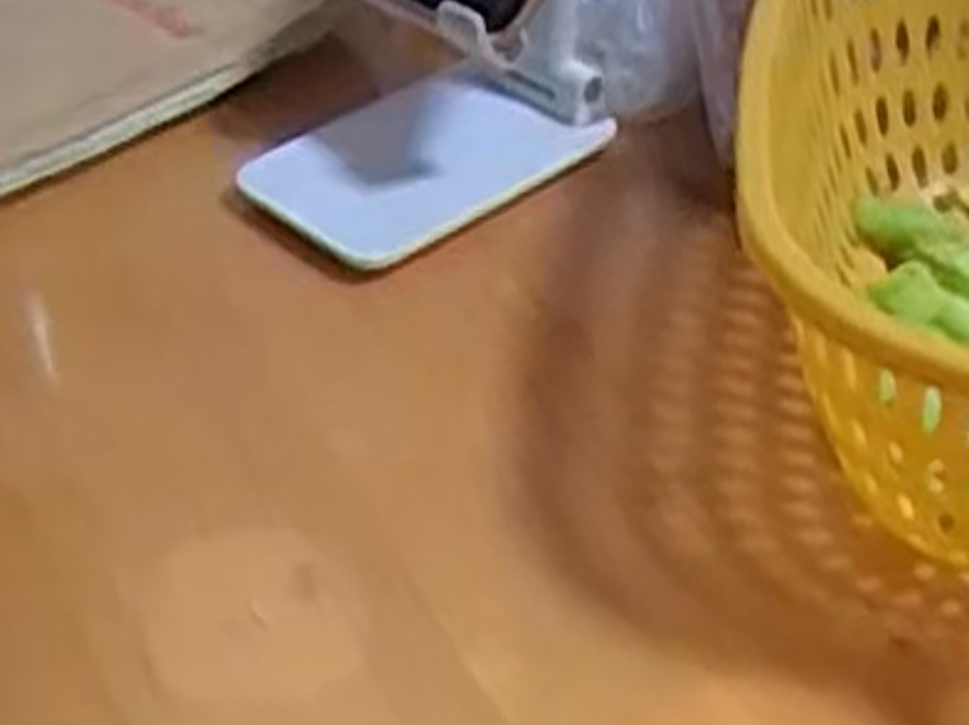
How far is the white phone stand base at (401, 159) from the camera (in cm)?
53.3
